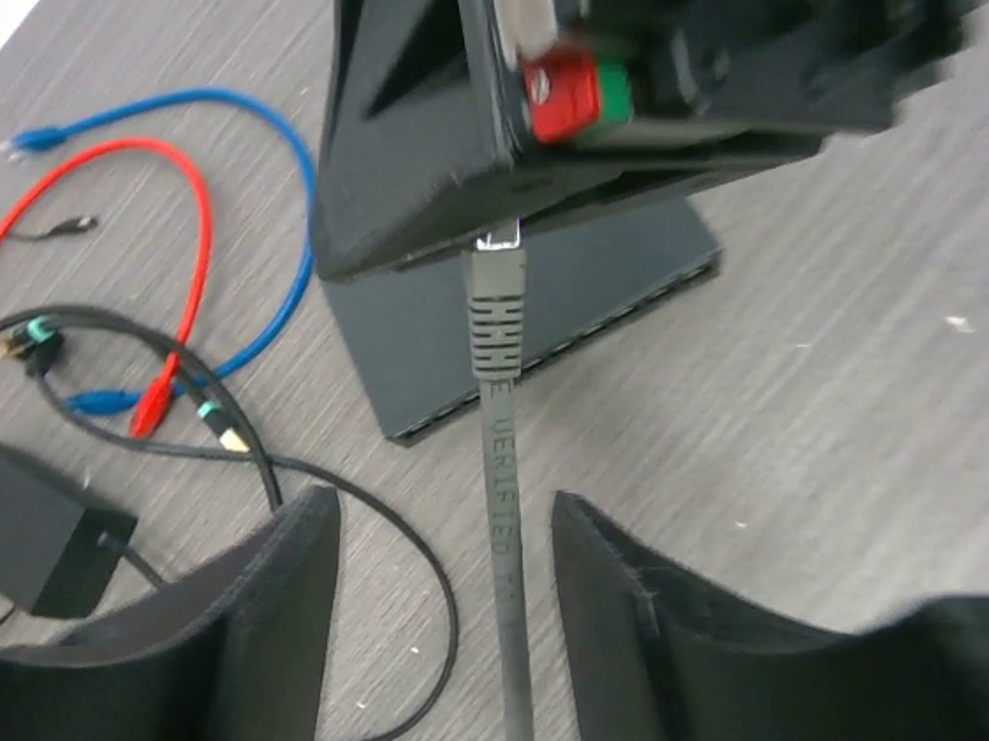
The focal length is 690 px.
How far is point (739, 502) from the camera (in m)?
0.27
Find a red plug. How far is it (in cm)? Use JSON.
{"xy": [152, 409], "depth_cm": 35.9}
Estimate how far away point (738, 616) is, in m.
0.08
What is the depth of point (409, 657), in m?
0.30
